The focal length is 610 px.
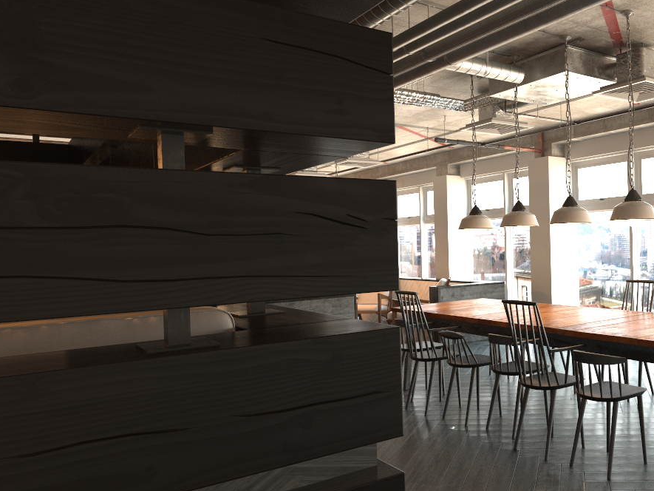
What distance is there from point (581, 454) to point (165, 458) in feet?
10.3

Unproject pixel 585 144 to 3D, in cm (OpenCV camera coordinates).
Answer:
(359, -148, 828)

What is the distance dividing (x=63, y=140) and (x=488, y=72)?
537 cm

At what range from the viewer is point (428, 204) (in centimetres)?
1267

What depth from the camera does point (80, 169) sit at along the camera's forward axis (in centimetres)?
140

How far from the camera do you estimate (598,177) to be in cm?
831

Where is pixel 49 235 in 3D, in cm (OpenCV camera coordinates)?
(-48, -2, 138)

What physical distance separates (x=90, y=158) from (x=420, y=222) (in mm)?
8477

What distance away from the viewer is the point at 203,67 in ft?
4.87

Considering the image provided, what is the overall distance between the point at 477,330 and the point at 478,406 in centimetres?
65

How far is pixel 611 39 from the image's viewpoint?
4.71 metres

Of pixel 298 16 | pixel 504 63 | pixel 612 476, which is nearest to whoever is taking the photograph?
pixel 298 16

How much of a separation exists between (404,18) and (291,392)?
12.4 feet

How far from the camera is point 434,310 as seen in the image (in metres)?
5.79

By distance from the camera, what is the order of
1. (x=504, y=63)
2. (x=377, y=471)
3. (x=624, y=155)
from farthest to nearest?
(x=624, y=155) → (x=504, y=63) → (x=377, y=471)

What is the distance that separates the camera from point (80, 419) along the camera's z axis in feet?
4.57

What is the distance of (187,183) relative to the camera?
1468 millimetres

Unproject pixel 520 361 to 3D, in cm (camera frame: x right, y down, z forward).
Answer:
(128, 80, 406)

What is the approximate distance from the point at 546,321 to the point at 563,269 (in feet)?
14.6

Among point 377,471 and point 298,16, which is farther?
point 377,471

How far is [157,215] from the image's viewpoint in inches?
56.9

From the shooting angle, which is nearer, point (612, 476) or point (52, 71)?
point (52, 71)

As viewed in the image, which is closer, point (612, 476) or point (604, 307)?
point (612, 476)
